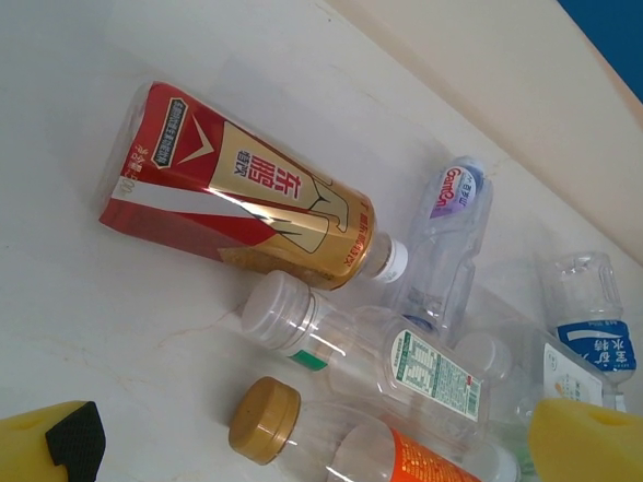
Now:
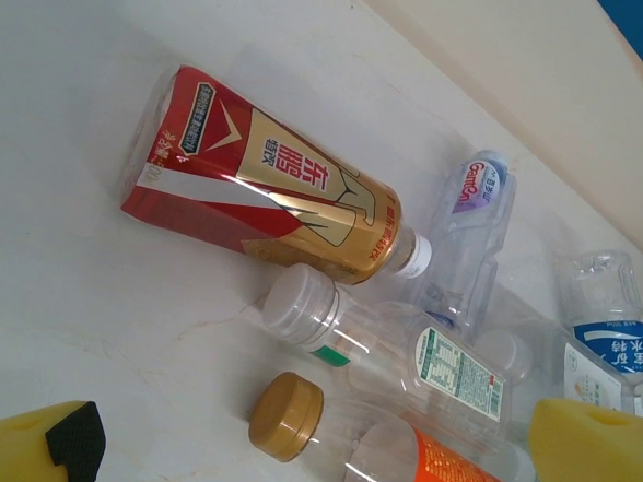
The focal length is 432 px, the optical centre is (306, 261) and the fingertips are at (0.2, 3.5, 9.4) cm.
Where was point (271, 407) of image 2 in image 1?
[250, 411]
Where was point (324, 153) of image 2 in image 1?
[296, 163]
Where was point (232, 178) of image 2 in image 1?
[205, 189]
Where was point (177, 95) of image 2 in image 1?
[150, 111]
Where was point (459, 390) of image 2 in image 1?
[436, 391]
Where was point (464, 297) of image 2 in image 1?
[442, 300]
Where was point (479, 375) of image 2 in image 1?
[456, 376]
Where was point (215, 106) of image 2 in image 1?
[187, 121]
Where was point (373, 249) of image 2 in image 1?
[347, 255]
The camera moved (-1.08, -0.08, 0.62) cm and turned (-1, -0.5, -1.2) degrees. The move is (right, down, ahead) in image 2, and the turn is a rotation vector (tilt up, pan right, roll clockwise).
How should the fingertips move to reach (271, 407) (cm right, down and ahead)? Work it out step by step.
In image 1: (250, 411)
Lens distortion: small
Corrected for the turn = (250, 411) rotated by (1, 0.5, 1.2) degrees = (251, 401)
Disparity in x = 251 - 271 = -20 px
Pixels from centre = 251 - 306 = -55 px
Depth = (focal length * move right - pixels from centre * move ahead) / disparity = (432 * (-1.08) - (-55) * 0.62) / (-20) = (-466.56 - (-34.1)) / (-20) = -432.46 / (-20) = 21.6 cm
Right of the camera = (x - centre x) * depth / focal length = (271 - 306) * 21.6 / 432 = -1.8 cm
Down from the camera = (y - centre y) * depth / focal length = (407 - 261) * 21.6 / 432 = 7.3 cm
From the fingertips = (right, down, depth) - fingertips = (-1.8, 7.3, 21.6) - (0.2, 3.5, 9.4) = (-2.0, 3.8, 12.2) cm
Between the fingers? no
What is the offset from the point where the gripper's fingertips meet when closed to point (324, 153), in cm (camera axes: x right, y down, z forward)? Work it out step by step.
In image 1: (296, 163)
Lens distortion: small
Corrected for the turn = (296, 163) rotated by (1, 0.5, 1.2) degrees = (302, 155)
Disparity in x = 302 - 324 = -22 px
Pixels from centre = 302 - 306 = -4 px
Depth = (focal length * move right - pixels from centre * move ahead) / disparity = (432 * (-1.08) - (-4) * 0.62) / (-22) = (-466.56 - (-2.48)) / (-22) = -464.08 / (-22) = 21.1 cm
Right of the camera = (x - centre x) * depth / focal length = (324 - 306) * 21.1 / 432 = 0.9 cm
Down from the camera = (y - centre y) * depth / focal length = (153 - 261) * 21.1 / 432 = -5.3 cm
From the fingertips = (right, down, depth) - fingertips = (0.9, -5.3, 21.1) - (0.2, 3.5, 9.4) = (0.7, -8.8, 11.7) cm
Between the fingers? no
